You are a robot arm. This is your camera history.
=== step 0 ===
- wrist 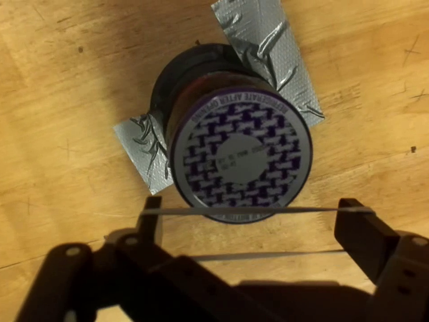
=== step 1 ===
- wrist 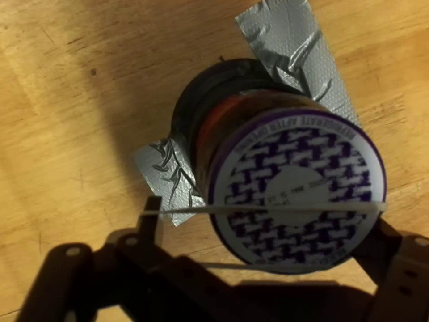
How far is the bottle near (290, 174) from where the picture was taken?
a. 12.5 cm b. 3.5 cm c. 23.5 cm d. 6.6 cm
a

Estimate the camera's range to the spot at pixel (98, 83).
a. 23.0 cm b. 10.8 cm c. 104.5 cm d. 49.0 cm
a

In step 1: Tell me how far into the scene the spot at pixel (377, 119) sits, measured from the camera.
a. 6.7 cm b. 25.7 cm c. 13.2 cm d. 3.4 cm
b

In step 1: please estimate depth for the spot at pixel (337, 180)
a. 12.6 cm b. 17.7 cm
a

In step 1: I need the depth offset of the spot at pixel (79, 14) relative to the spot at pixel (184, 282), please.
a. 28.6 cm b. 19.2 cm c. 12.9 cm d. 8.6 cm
c

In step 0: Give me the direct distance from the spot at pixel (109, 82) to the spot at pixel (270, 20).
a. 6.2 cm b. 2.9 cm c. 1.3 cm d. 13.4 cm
d

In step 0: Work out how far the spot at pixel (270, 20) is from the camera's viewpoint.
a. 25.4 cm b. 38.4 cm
a

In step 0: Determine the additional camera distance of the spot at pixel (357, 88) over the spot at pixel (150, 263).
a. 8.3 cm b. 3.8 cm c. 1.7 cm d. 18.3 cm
d

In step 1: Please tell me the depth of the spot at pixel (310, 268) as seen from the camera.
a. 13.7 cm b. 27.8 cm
a

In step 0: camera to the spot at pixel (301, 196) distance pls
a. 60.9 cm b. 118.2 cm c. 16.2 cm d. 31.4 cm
d

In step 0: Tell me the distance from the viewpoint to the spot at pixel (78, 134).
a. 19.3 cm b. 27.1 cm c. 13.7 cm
b

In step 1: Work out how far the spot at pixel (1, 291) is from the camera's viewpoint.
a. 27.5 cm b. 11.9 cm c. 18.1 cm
a

